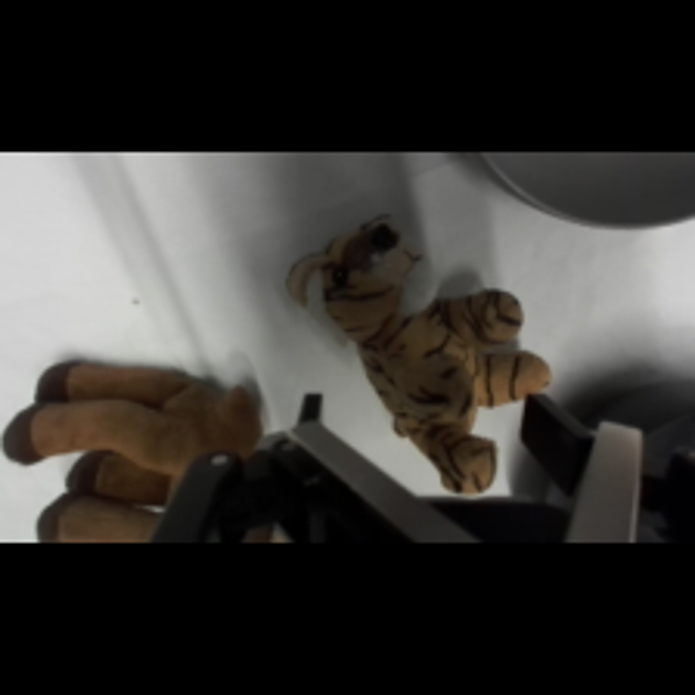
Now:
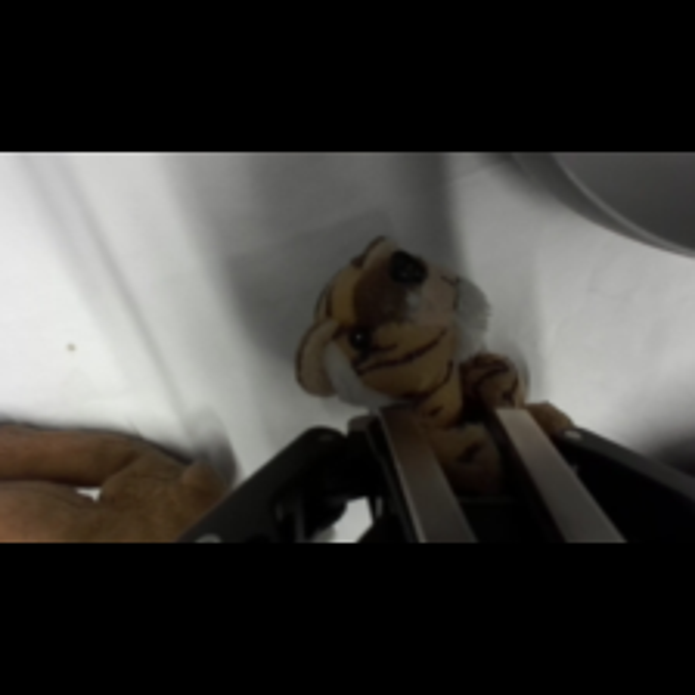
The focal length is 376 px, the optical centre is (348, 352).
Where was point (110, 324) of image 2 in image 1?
[166, 283]
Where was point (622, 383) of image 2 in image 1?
[560, 331]
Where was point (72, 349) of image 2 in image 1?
[136, 303]
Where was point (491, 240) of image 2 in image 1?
[457, 218]
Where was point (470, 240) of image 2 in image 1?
[440, 218]
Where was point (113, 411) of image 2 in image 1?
[166, 353]
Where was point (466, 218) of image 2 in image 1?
[438, 202]
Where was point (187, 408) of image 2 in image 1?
[223, 350]
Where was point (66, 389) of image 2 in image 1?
[130, 335]
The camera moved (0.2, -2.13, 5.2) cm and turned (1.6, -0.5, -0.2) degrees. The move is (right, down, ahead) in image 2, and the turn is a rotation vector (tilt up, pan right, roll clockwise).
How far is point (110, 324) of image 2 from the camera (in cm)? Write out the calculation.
In image 1: (166, 283)
Lens distortion: small
Corrected for the turn = (166, 283) rotated by (-1.6, 0.5, 0.2) degrees = (171, 293)
Parallax in x = 171 - 110 = 61 px
Pixels from centre = 171 - 348 = -177 px
Depth = (focal length · move right - pixels from centre · move ahead) / parallax = (376 · 0.2 - (-177) · 5.2) / 61 = (75.2 - (-920.4)) / 61 = 995.6 / 61 = 16.3 cm
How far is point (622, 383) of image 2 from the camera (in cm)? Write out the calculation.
In image 1: (560, 331)
Lens distortion: small
Corrected for the turn = (560, 331) rotated by (-1.6, 0.5, 0.2) degrees = (564, 342)
Parallax in x = 564 - 622 = -58 px
Pixels from centre = 564 - 348 = 216 px
Depth = (focal length · move right - pixels from centre · move ahead) / parallax = (376 · 0.2 - 216 · 5.2) / (-58) = (75.2 - 1123.2) / (-58) = -1048 / (-58) = 18.1 cm
